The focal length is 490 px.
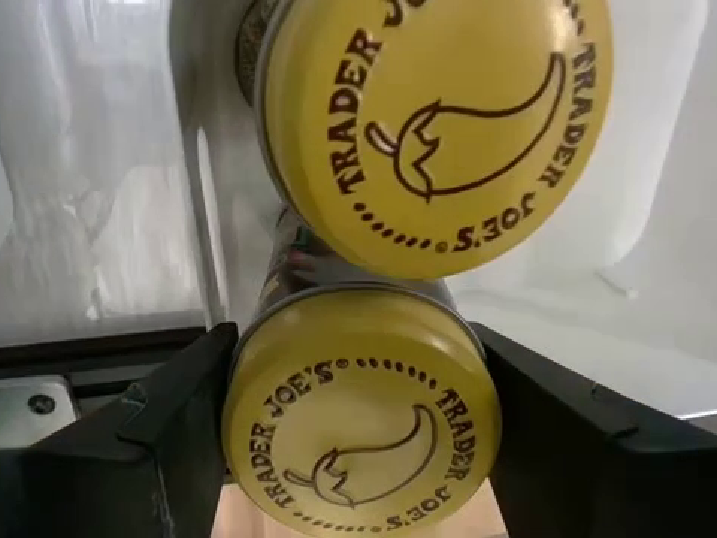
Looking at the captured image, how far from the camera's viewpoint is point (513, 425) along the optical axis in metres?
0.085

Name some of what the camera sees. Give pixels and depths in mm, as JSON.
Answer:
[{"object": "yellow-lidded jar", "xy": [351, 419], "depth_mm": 77}]

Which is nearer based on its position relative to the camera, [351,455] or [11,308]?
[351,455]

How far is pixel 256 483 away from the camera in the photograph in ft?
0.261

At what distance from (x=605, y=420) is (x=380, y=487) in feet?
0.120

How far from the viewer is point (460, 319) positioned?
0.086 meters

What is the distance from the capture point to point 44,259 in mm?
163

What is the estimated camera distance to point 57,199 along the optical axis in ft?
0.512

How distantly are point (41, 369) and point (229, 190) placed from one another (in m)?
0.096

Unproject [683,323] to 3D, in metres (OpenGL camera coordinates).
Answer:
(0.124, -0.021, -0.198)

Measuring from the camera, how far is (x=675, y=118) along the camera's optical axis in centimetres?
20.2

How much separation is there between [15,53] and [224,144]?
0.220ft

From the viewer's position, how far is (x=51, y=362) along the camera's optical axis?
0.564ft

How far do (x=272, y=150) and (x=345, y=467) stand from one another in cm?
5.2

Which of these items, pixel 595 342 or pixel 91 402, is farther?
pixel 595 342

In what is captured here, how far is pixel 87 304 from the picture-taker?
17.4 cm

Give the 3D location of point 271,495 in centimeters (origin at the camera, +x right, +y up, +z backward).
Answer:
(-1.5, -3.8, -8.1)

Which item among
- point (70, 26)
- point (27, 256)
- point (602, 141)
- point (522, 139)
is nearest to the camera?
point (522, 139)
